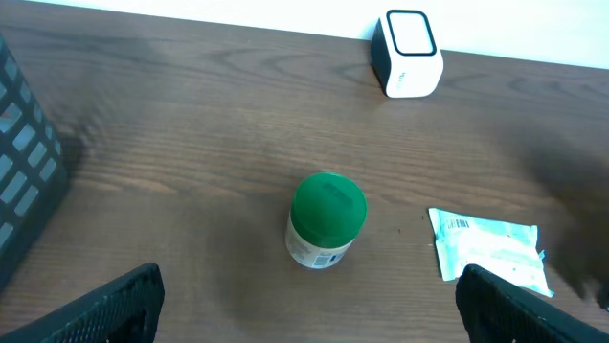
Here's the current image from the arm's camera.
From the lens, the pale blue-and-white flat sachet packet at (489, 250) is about 34 centimeters away.
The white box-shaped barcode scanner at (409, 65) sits 45 centimeters from the camera.
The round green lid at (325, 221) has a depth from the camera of 26 centimeters.
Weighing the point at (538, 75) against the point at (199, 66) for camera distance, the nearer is the point at (199, 66).
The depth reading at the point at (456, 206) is 39 centimeters.
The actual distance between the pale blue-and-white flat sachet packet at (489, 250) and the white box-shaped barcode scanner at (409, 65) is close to 27 centimeters.
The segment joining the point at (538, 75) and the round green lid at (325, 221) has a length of 60 centimeters.
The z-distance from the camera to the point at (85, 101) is 41 centimeters.
